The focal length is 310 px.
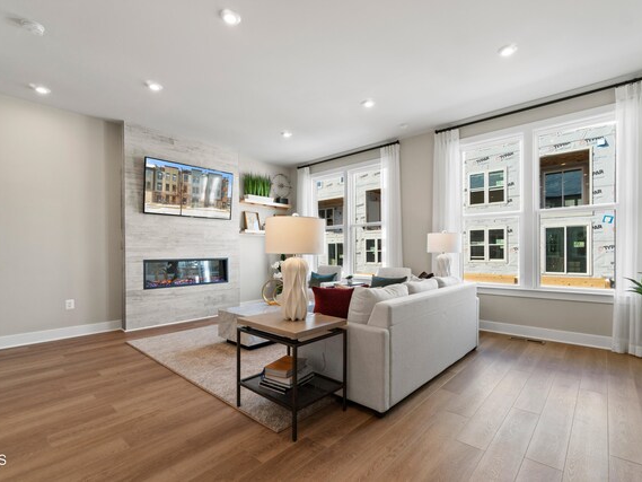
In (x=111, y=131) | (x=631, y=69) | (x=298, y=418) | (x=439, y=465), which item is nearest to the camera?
(x=439, y=465)

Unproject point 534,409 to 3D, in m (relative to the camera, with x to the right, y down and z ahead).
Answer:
(1.54, 1.21, 2.22)

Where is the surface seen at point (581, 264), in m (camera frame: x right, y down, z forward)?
(3.16, 0.29, 3.70)

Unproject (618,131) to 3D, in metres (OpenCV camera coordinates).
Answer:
(3.28, -1.20, 3.35)

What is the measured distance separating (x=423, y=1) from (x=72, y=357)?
4.65m

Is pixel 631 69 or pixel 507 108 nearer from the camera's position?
pixel 631 69

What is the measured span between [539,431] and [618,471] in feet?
1.30

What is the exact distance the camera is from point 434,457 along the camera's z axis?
1.72 meters

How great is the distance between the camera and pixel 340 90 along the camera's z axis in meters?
3.62

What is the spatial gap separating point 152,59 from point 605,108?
481cm

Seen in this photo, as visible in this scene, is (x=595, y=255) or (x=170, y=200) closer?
(x=595, y=255)

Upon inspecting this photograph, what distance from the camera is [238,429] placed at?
6.66 ft

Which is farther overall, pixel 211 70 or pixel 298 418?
pixel 211 70

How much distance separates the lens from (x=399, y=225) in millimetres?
5144

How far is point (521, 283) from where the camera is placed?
4.01 meters

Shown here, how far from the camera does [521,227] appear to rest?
4.04 m

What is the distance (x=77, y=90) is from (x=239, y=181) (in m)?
2.85

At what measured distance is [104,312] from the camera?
4493 mm

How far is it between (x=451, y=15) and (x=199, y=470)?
11.3 feet

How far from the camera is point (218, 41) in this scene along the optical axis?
273 centimetres

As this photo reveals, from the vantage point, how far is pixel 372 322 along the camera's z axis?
2212mm

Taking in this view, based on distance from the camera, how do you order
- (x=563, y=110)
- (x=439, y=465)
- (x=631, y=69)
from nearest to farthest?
(x=439, y=465) → (x=631, y=69) → (x=563, y=110)

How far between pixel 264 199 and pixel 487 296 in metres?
4.29
